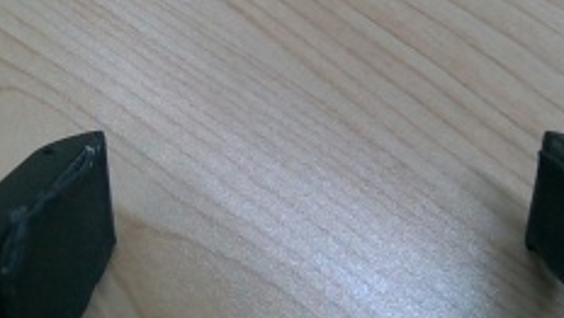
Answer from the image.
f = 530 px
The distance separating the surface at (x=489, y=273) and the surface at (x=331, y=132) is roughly 4.1 cm.
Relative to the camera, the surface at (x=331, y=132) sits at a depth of 11.4 cm.
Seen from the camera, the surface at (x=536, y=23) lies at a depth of 12.7 cm.
